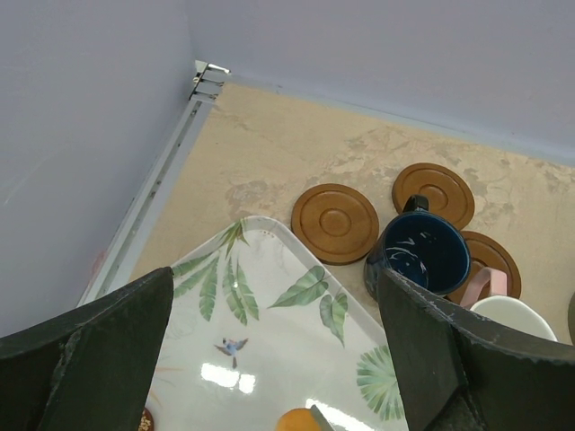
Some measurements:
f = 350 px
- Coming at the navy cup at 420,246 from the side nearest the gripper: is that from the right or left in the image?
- Left.
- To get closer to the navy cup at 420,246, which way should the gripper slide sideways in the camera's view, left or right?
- Right.
